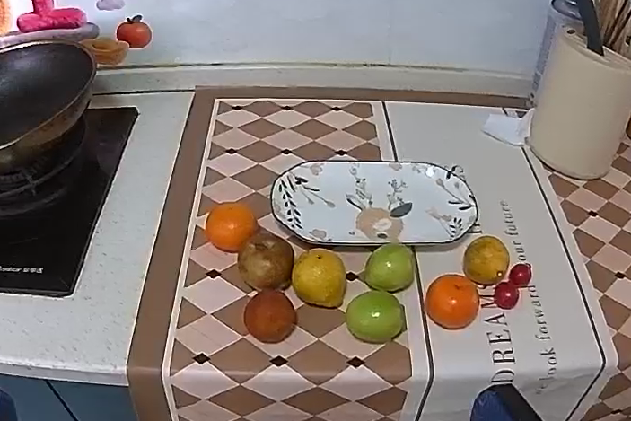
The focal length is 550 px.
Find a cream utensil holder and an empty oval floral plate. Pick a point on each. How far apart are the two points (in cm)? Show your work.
Cream utensil holder: pixel (586, 116), depth ≈ 69.2 cm
Empty oval floral plate: pixel (374, 204), depth ≈ 73.6 cm
Offset in the image plane ≈ 35.6 cm
Depth offset = 73.6 − 69.2 = 4.4 cm
Total distance = √(offset in the image plane² + depth offset²) = √(35.6² + 4.4²) = 35.9 cm
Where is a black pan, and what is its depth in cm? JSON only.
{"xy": [0, 106], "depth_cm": 83.1}
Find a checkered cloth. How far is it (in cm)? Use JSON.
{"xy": [292, 381], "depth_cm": 57.3}
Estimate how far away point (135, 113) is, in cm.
93.1
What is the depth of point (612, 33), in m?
0.653
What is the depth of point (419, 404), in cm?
58.9
